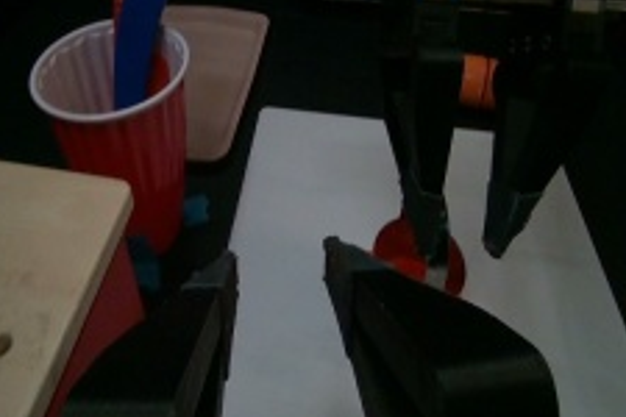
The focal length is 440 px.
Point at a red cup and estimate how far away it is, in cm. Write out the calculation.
Pixel: (143, 145)
Edges: (58, 134), (185, 137)
Size in the image = √((185 − 58)² + (137 − 134)²) = 127 px
True size ≈ 7.7 cm
Depth = focal length × true size / size in the image = 440 × 7.7 / 127 = 26.7 cm
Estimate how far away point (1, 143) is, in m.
0.40
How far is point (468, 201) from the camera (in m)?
0.34
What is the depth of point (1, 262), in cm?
18.2
